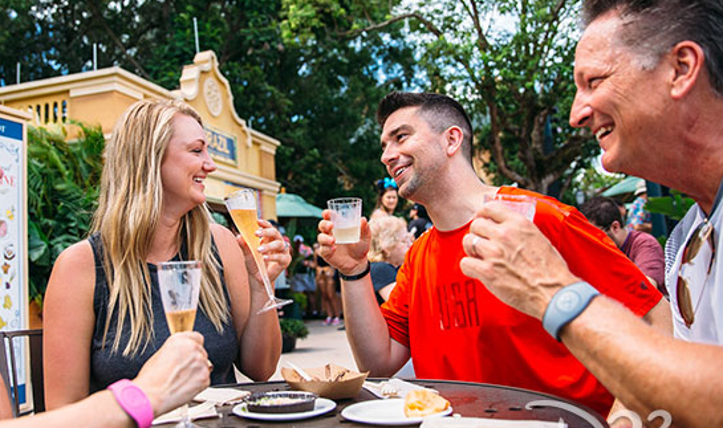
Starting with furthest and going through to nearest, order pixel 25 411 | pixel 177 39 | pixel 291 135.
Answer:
pixel 291 135, pixel 177 39, pixel 25 411

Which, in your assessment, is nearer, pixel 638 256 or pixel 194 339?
pixel 194 339

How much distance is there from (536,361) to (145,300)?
1.48 meters

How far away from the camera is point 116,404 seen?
128 centimetres

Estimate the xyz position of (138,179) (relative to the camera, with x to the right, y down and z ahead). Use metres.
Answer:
(-0.93, -0.14, 2.61)

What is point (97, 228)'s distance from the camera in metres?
2.63

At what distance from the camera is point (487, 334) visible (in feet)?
8.28

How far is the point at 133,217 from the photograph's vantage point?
2.51 meters

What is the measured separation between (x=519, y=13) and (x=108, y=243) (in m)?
11.8

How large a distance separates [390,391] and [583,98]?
0.98 m

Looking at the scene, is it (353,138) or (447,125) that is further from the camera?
(353,138)

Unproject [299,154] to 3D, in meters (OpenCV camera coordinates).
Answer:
(-2.02, -1.92, 20.53)

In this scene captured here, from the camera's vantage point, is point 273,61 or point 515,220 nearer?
point 515,220

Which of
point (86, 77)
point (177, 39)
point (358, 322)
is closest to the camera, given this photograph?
point (358, 322)

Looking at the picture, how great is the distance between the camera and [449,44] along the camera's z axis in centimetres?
1259

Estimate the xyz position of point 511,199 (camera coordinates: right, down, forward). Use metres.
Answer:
(0.37, -0.04, 1.65)

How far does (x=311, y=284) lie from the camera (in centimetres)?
1513

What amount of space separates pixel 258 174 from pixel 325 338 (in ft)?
16.4

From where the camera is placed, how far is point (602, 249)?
239 centimetres

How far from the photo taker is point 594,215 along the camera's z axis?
5.72 m

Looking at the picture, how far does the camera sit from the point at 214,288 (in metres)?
2.63

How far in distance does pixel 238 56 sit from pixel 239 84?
3.57ft

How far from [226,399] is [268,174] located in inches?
543
